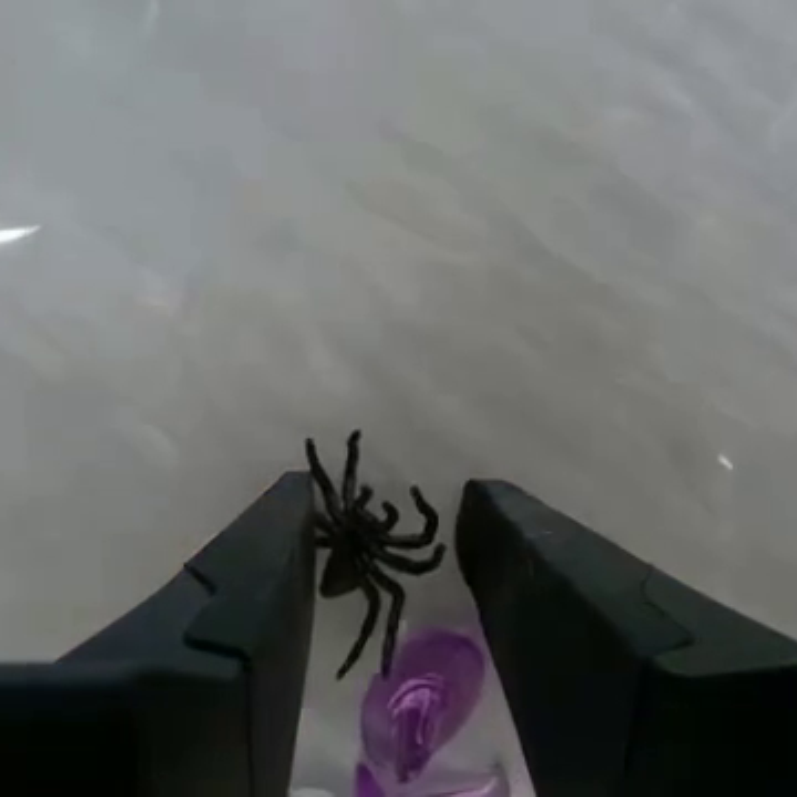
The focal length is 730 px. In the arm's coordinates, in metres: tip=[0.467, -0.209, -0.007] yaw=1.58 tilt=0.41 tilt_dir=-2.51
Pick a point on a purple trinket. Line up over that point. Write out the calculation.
Purple trinket: pixel (408, 678)
Going straight down, the gripper lands at: (408, 517)
Error right in the image ≈ 0.002 m
Error up in the image ≈ -0.020 m
Image right, in the arm's axes = (cos(yaw), sin(yaw)) = (cos(1.58), sin(1.58)) = (-0.009, 1.000)
Image up, in the arm's axes = (-sin(yaw), cos(yaw)) = (-1.000, -0.009)
Move = error right × image right + error up × image up = 0.002 × (-0.009, 1.000) + (-0.020) × (-1.000, -0.009) = (0.020, 0.002) m
Target = tip + move = (0.467, -0.209) + (0.020, 0.002) = (0.487, -0.207) m
Length of the move = √(0.020² + 0.002²) = 0.02010 m
Lined up already (within 0.02 m)? 0.02010 ≥ 0.02, so no
